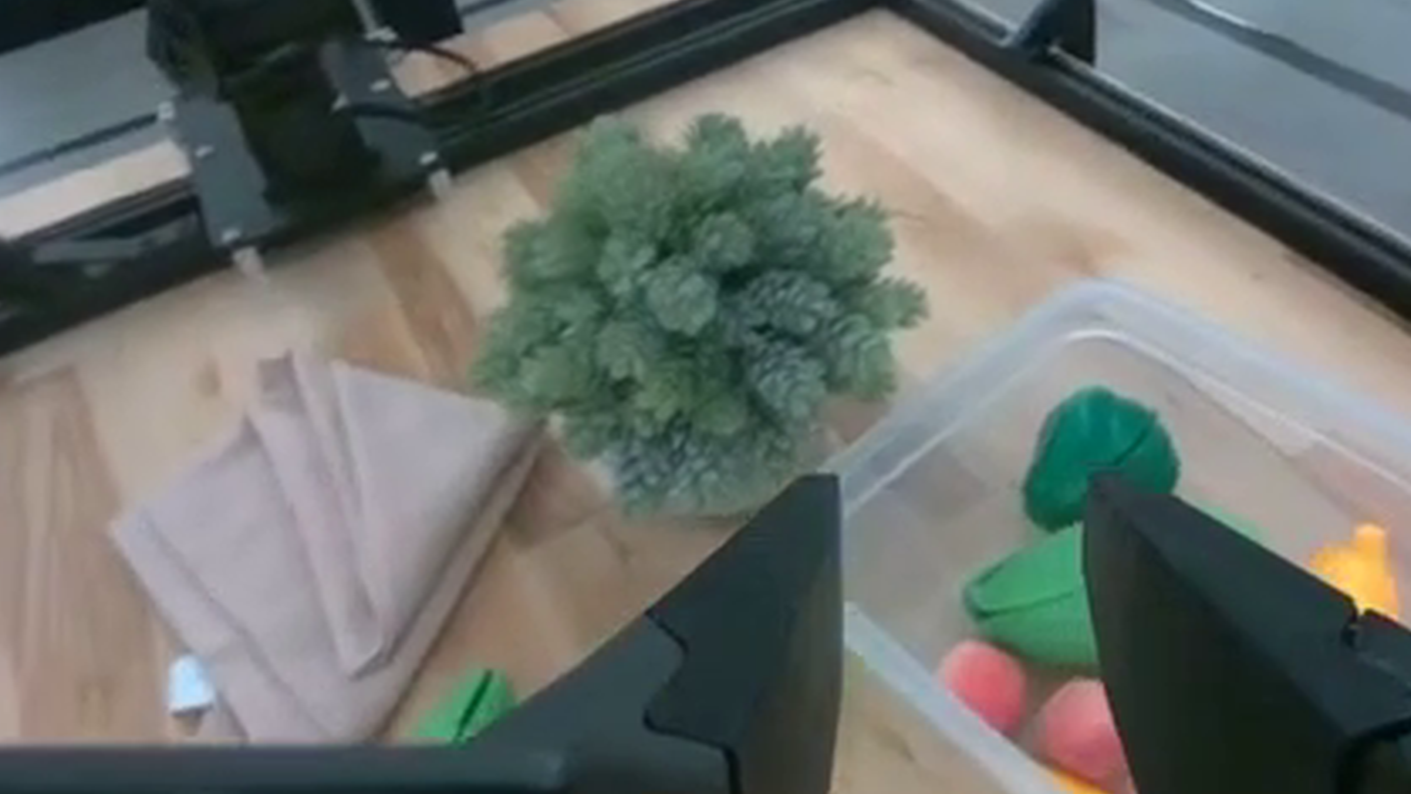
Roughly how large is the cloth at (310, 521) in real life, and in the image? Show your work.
True size ≈ 14.3 cm
Edge pixels: (216, 685), (394, 378)
Apparent size = sqrt((394 - 216)^2 + (685 - 378)^2) = 355 px
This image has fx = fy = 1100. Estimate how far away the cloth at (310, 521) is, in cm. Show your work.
Depth = focal length * true size / apparent size = 1100 * 14.3 / 355 = 44.3 cm
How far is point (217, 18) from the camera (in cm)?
52.1
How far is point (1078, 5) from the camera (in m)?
0.66
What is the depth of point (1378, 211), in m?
1.91
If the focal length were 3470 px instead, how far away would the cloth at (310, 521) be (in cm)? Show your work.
Depth = focal length * true size / apparent size = 3470 * 14.3 / 355 = 139.8 cm
